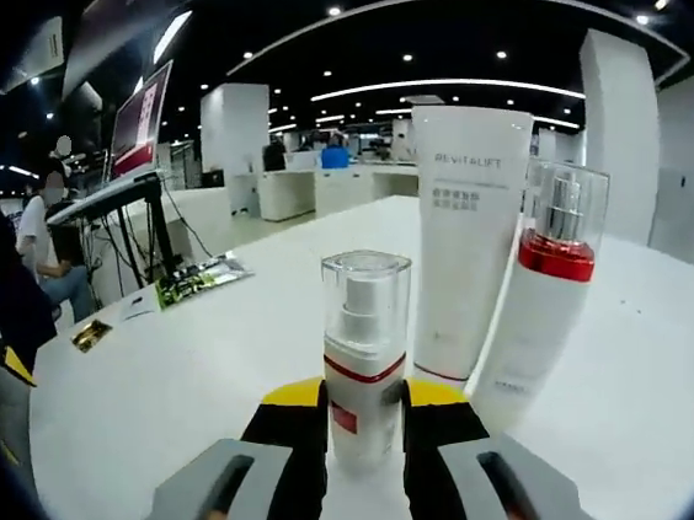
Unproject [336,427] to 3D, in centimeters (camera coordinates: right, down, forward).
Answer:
(-0.6, 7.9, 10.5)

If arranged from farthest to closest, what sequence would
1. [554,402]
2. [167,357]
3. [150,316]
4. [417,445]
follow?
[150,316], [167,357], [554,402], [417,445]

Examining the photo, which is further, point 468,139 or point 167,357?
point 167,357

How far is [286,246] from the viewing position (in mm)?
483

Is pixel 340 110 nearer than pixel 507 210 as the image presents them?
No

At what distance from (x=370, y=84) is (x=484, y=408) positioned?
19.076ft

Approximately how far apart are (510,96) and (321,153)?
4.55 metres

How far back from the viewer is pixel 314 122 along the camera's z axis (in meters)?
5.46

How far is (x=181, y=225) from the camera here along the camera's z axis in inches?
62.87

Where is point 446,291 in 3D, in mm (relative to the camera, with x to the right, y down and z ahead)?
(50, 16, 124)

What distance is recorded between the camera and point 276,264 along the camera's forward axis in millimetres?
405

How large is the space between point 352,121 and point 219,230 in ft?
15.98

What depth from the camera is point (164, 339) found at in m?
0.23

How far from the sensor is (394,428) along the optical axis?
0.353ft

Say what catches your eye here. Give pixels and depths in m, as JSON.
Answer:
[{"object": "tall white tube", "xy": [465, 241], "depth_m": 0.112}, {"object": "red collar", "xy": [556, 258], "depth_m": 0.080}, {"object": "white table", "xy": [190, 382], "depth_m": 0.178}, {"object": "small white pump bottle", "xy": [363, 358], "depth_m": 0.087}]

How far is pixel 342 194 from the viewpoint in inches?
108.04

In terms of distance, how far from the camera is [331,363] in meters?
0.10

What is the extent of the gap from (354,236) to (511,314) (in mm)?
431
